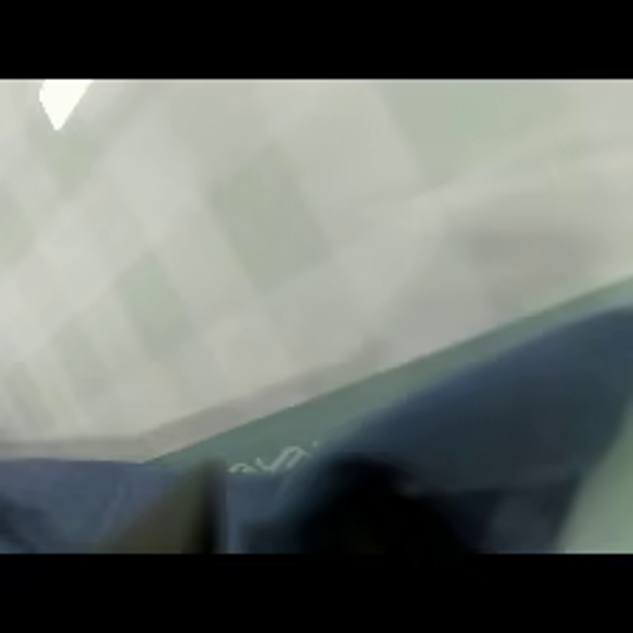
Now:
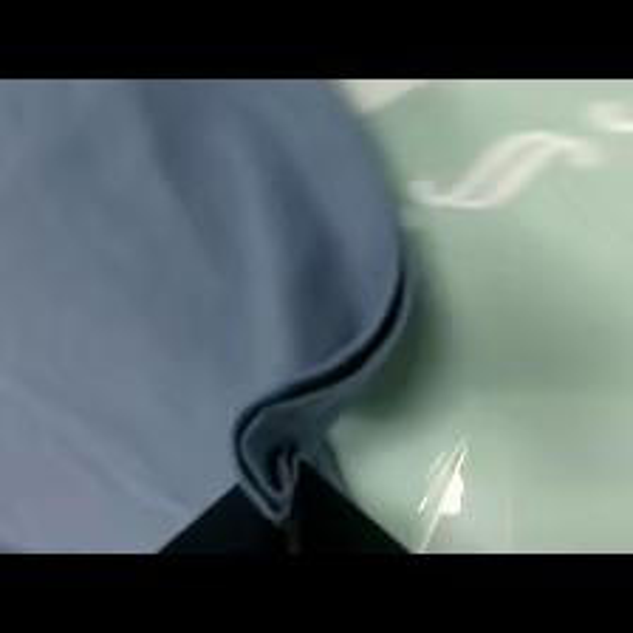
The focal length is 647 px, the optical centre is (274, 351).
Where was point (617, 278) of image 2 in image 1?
out of view
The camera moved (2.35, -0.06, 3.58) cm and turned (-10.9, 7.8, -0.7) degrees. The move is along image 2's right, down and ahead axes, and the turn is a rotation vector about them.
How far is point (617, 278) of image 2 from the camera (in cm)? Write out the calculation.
In image 1: out of view, so can't triangulate
Depth by eye ≈ 12.7 cm
